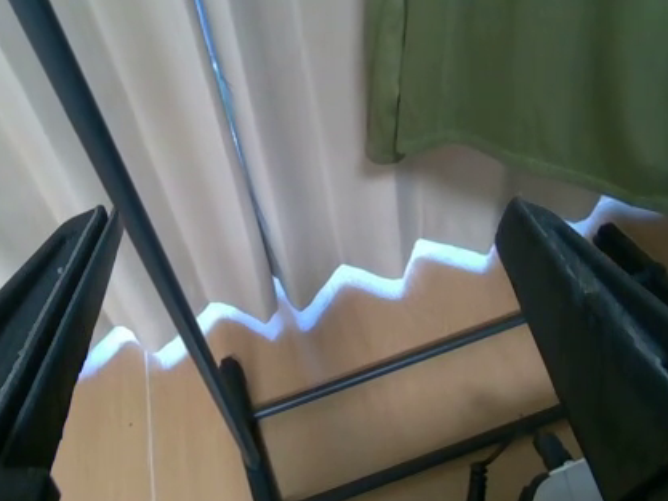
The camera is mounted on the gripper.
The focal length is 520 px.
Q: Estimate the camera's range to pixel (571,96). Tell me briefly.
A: 0.464 meters, roughly.
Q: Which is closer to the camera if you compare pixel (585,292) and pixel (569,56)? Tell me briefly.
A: Pixel (585,292) is closer to the camera.
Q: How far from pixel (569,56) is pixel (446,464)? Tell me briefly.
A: 0.596 meters
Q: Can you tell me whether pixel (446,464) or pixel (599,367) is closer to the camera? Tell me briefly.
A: Pixel (599,367), I think.
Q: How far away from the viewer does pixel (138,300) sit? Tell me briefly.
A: It's about 0.797 meters away.
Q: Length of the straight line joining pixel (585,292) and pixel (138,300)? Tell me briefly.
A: 0.762 meters
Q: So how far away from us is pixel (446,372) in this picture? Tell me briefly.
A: It's 0.886 meters away.
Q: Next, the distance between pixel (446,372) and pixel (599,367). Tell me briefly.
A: They're about 0.785 meters apart.
